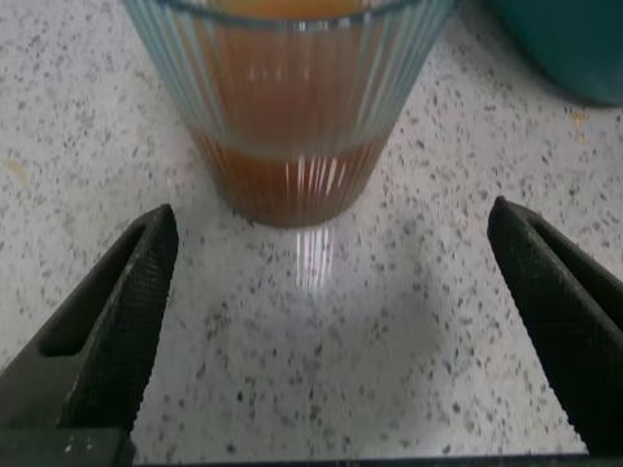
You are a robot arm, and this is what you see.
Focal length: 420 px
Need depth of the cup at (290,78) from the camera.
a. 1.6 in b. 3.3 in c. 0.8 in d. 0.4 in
b
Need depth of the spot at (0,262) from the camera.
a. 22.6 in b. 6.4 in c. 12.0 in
b
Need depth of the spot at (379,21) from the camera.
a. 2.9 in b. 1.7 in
a
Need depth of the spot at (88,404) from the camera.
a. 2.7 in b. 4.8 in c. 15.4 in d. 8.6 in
a
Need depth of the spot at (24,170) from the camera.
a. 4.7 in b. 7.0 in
b
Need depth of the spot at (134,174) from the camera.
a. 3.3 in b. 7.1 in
b
